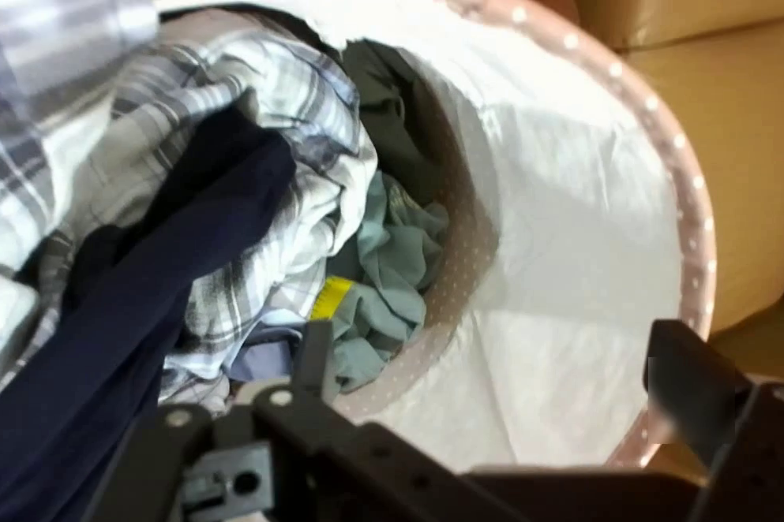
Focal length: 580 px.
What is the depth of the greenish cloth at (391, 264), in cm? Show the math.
True span: about 17.2 cm
Opposite edges: (361, 386), (409, 196)
Span in the image = sqrt((409 - 361)^2 + (386 - 196)^2) = 196 px
Depth = focal length * true span / span in the image = 580 * 17.2 / 196 = 50.9 cm
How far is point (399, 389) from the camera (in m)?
0.506
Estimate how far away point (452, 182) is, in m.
0.526
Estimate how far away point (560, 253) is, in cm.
41.2
